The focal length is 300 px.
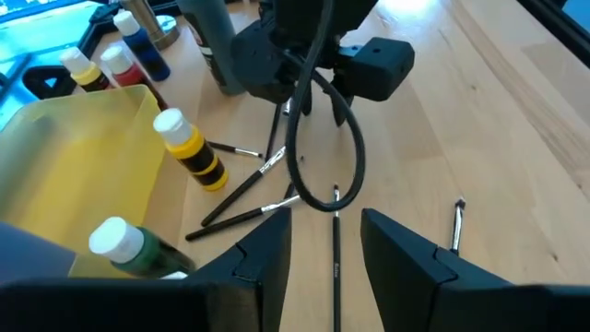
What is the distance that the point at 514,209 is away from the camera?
25.9 cm

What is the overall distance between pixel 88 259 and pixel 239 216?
131mm

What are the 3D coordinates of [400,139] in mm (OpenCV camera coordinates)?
(112, -32, 324)

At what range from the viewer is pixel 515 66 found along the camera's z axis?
353mm

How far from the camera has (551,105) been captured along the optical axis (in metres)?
0.313

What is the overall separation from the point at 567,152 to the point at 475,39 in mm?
195

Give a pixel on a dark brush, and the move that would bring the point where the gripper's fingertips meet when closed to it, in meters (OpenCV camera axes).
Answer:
[336, 244], offset (0.024, 0.049, 0.158)

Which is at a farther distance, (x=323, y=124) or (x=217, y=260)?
(x=323, y=124)

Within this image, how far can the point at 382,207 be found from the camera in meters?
0.284

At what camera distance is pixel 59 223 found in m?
0.345

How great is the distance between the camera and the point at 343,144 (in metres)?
0.334

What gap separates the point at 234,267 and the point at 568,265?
0.926 feet

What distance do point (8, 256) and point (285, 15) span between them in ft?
0.842

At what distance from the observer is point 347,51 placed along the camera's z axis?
0.872 ft

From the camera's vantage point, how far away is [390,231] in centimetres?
8.5

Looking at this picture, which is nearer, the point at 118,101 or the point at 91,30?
the point at 118,101

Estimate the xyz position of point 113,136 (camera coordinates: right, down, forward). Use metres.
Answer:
(-0.257, -0.046, 0.414)

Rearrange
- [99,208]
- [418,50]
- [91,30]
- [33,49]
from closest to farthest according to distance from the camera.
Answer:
[99,208] → [418,50] → [91,30] → [33,49]
